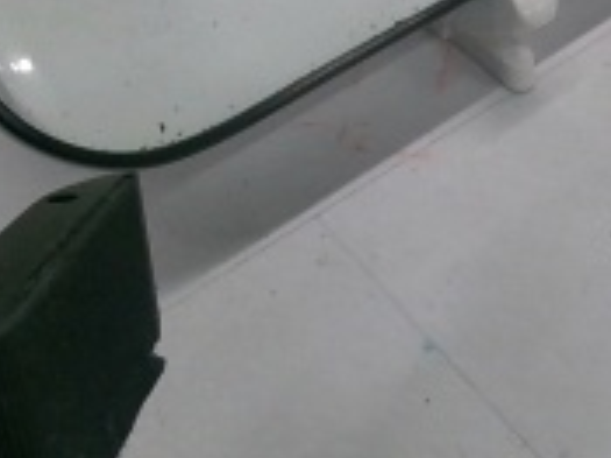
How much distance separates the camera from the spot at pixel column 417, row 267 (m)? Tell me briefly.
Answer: About 0.174 m from the camera.
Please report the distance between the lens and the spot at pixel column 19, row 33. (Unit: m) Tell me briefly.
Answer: Roughly 0.148 m.
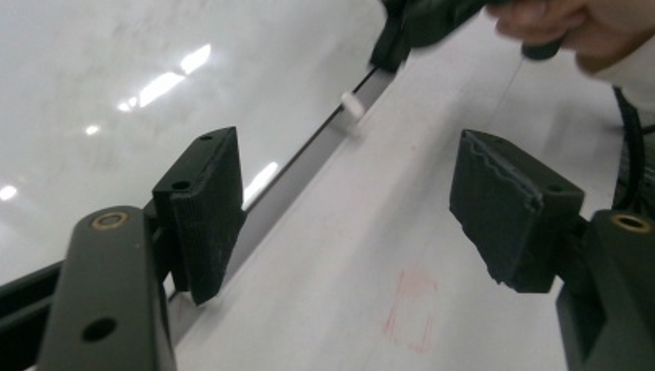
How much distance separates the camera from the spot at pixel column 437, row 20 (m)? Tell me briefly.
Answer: About 0.162 m from the camera.
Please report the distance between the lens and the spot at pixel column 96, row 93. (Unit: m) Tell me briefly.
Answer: Roughly 0.176 m.
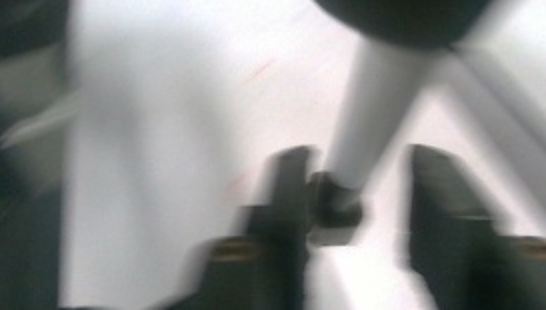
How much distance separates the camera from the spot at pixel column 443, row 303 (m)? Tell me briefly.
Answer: About 0.078 m from the camera.
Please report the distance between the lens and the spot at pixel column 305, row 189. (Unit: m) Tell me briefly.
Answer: Roughly 0.088 m.
